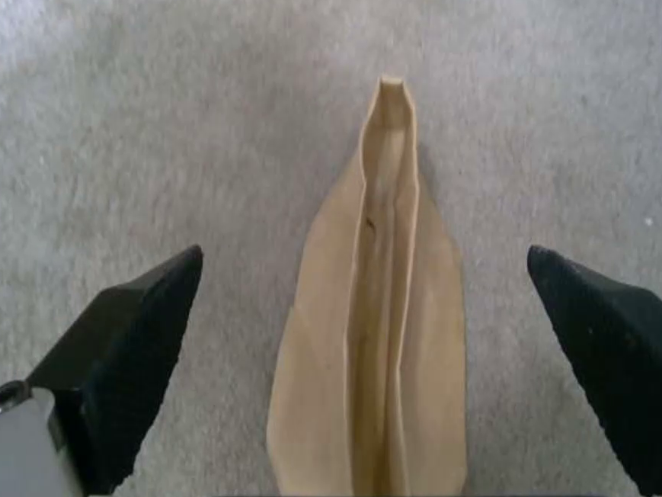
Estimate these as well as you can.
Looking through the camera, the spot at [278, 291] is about 0.22m away.
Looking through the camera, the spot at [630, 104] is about 0.25m away.
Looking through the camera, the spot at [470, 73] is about 0.27m away.
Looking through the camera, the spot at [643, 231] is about 0.22m away.
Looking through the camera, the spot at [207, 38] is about 0.29m away.
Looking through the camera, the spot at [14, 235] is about 0.24m away.
